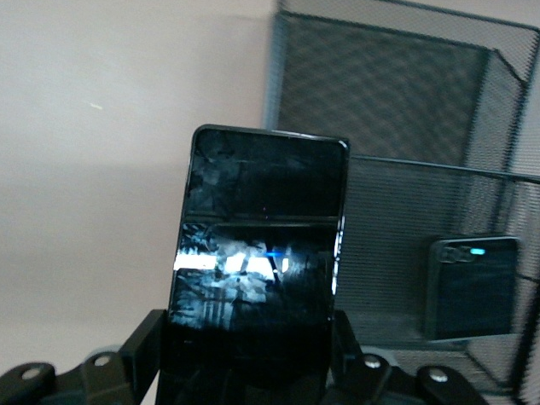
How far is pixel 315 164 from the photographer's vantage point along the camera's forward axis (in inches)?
6.24

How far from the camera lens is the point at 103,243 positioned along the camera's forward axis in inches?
13.86

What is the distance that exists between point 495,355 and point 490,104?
0.26m

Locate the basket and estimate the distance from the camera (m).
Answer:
[398,92], 0.356 m

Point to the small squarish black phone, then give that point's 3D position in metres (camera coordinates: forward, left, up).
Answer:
(471, 288), at (0.242, -0.149, -0.064)

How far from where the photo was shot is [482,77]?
36.2cm

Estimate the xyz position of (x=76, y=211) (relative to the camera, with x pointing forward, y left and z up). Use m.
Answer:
(0.343, 0.202, -0.009)

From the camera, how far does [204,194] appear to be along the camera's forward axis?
157 mm

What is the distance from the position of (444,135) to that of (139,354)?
37.4cm

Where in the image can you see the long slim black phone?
(261, 227)

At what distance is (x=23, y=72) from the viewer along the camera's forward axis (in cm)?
31.5

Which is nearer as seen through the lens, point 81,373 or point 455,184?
point 81,373

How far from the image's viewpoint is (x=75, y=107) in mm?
326

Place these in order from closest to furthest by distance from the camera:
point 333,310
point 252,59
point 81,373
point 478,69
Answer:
1. point 81,373
2. point 333,310
3. point 252,59
4. point 478,69

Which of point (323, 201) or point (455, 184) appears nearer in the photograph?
point (323, 201)

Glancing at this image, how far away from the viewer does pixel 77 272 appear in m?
0.35

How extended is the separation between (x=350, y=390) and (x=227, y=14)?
13.42 inches

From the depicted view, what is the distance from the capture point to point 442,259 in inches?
9.30

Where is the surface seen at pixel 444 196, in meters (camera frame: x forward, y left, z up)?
(0.379, -0.202, 0.007)

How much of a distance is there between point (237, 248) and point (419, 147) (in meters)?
0.29
